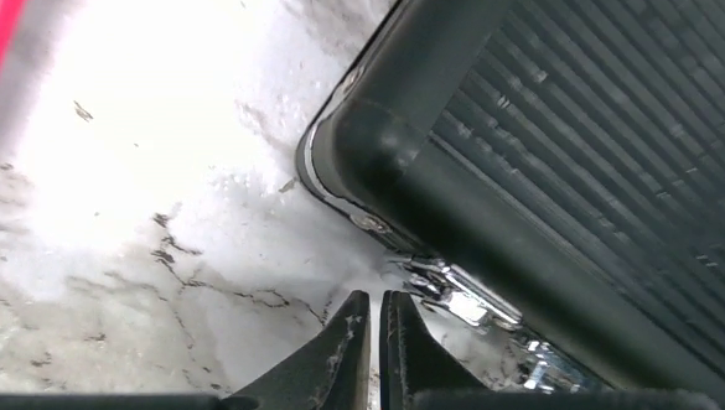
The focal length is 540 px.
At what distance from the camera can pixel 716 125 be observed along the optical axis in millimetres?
123

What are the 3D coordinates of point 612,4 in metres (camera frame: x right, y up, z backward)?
(0.054, 0.043, -0.114)

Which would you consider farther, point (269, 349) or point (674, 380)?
point (269, 349)

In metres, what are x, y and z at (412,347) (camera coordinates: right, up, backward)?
(0.009, -0.026, -0.098)

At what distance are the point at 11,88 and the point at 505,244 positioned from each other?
12.5 cm

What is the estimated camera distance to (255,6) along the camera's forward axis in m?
0.157

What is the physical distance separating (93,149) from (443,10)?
97 mm

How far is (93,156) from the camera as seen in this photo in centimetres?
14.5

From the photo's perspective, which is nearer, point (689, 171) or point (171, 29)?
point (689, 171)

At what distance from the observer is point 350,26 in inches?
6.50

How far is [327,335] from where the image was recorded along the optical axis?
0.108 metres

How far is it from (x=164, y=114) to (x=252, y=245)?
0.042m

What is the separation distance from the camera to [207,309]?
0.502 ft

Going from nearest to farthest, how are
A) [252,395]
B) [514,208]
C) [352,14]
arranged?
1. [252,395]
2. [514,208]
3. [352,14]

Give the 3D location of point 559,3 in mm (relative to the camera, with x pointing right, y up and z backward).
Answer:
(41, 42, -110)

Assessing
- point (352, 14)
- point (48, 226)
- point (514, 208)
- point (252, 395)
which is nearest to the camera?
point (252, 395)

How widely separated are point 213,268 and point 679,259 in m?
0.121

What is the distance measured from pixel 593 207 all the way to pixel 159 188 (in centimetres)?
11.1

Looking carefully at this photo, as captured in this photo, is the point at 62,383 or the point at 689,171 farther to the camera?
the point at 62,383

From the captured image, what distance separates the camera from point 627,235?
115mm

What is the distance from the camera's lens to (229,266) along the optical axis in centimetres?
15.5

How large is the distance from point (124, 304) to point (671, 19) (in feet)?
0.503

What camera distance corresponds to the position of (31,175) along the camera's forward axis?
0.142 metres
